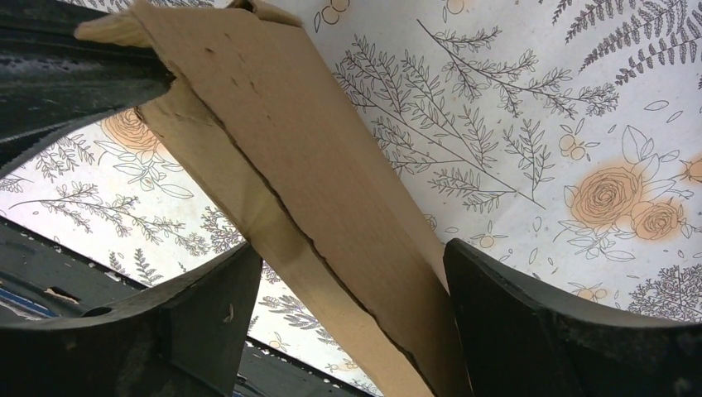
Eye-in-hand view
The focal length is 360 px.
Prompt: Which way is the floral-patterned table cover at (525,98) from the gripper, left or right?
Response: Right

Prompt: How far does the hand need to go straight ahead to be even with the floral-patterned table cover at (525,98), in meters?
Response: 0.090 m

